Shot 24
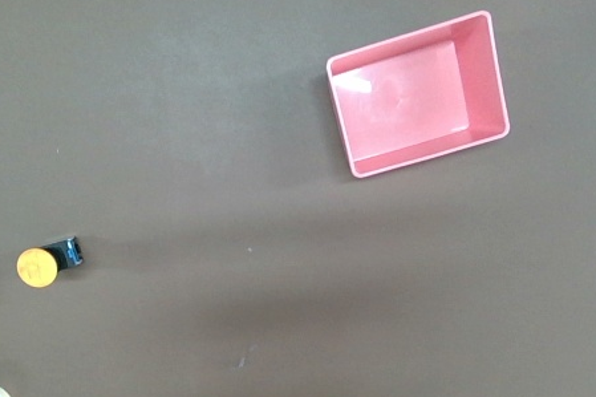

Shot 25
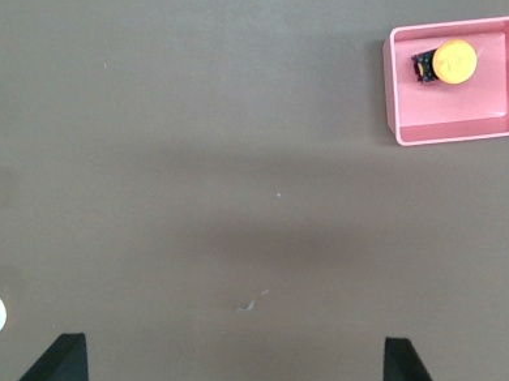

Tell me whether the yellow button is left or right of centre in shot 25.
right
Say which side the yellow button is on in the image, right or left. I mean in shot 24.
left
